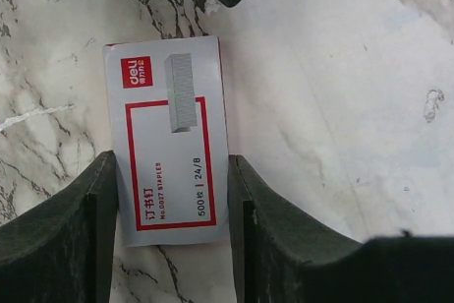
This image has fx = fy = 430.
Q: what sideways move puts the gripper in line with the thin white scrap at 37,111?
A: 50 mm left
Q: Measured only along the gripper's pointing direction, how far away from the fingertips is the box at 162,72?
A: Approximately 19 mm
Q: How far do the fingertips need to slide left or right to match up with the box?
A: 4 mm left
Q: How far must the end effector move forward until its tips are level with the thin white scrap at 37,111?
A: Approximately 17 mm
